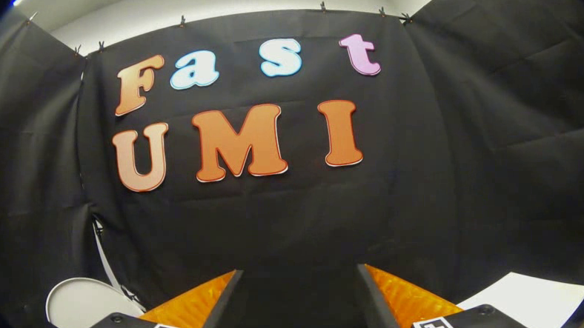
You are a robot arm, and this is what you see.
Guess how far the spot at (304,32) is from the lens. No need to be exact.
The photo places the spot at (304,32) at a depth of 1.17 m.
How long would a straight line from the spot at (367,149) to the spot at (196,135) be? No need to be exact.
The estimated distance from the spot at (196,135) to the spot at (367,149) is 0.78 m.
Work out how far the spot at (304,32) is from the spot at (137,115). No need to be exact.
A straight line from the spot at (304,32) to the spot at (137,115) would be 1.01 m long.
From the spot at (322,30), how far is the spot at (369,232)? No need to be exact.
The straight-line distance between the spot at (322,30) and the spot at (369,232) is 1.25 m.
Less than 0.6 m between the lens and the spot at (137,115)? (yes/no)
no
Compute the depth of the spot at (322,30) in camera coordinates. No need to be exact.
The z-distance from the camera to the spot at (322,30) is 1.18 m.
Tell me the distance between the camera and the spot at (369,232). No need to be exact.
The distance from the camera to the spot at (369,232) comes out to 1.03 m.
